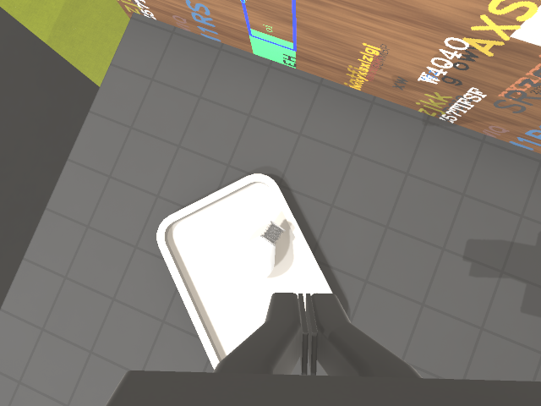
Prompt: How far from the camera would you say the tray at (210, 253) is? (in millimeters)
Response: Approximately 314 millimeters.

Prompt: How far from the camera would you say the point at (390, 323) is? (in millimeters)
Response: Approximately 301 millimeters.

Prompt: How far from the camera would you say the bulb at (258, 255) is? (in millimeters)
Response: Approximately 282 millimeters.

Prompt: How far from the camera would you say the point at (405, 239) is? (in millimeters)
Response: Approximately 307 millimeters.

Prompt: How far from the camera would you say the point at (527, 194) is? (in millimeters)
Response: Approximately 305 millimeters.

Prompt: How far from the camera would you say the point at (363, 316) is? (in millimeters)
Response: Approximately 303 millimeters.

